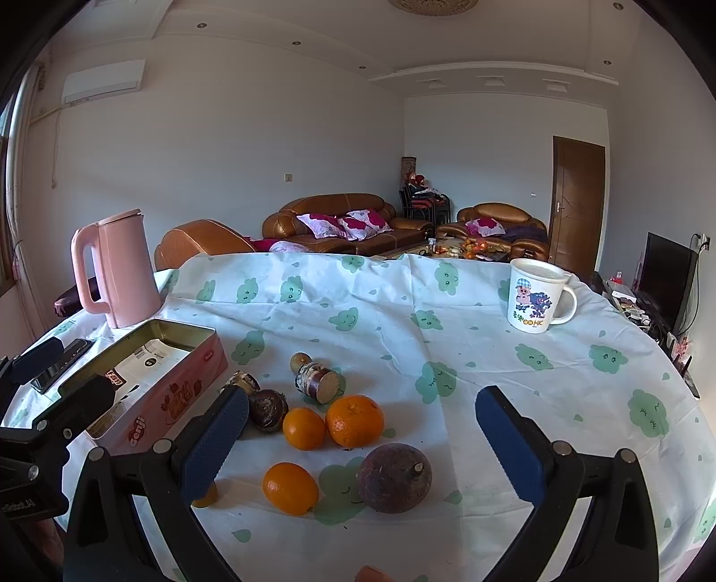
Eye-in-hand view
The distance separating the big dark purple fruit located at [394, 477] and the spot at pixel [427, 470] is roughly 2.3 cm.
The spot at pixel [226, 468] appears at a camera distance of 17.5 cm.
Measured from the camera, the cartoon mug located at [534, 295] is 33.9 cm away.
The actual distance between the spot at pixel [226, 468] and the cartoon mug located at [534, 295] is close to 42.2 cm.
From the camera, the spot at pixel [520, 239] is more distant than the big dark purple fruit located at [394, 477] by 280.0 cm.
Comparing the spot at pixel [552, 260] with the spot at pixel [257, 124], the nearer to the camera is the spot at pixel [257, 124].
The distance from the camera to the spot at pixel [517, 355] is 31.5 cm.
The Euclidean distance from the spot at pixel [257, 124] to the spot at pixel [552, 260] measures 436.7 cm.
